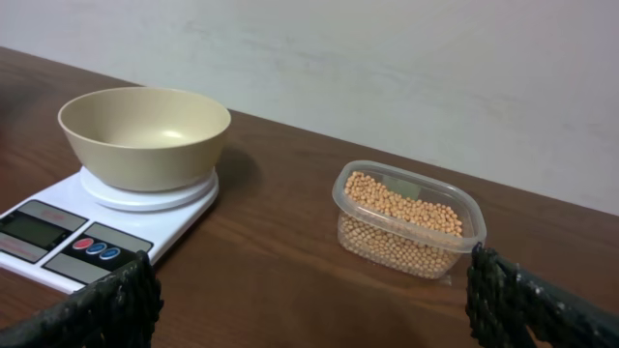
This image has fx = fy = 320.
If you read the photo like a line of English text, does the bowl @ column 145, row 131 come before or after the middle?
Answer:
Before
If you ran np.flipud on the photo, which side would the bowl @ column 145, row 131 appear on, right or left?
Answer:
Left
